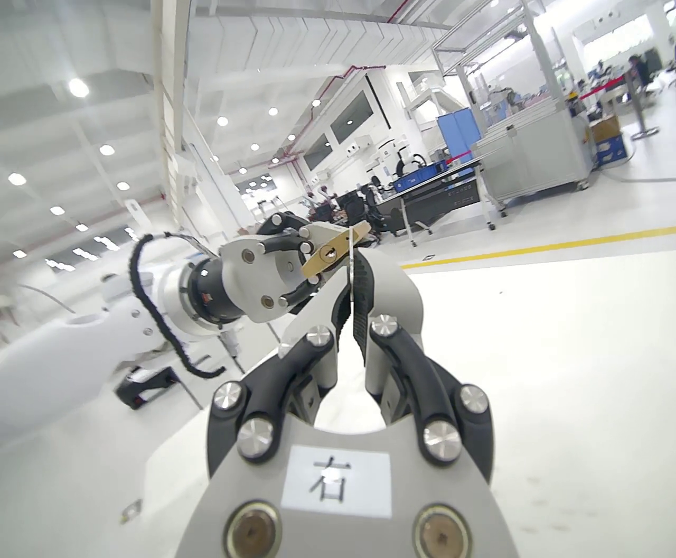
distance between the spot at pixel (512, 323) and the spot at pixel (425, 207) (m) ... 2.9
the spot at pixel (425, 207) depth from viewpoint (m) ... 2.9
range to the spot at pixel (488, 98) (m) ... 2.4
distant one of the spot at pixel (277, 169), the spot at pixel (512, 323) ... spot at pixel (277, 169)
true distance the spot at pixel (280, 280) to the spot at pixel (277, 169) (m) ... 6.4
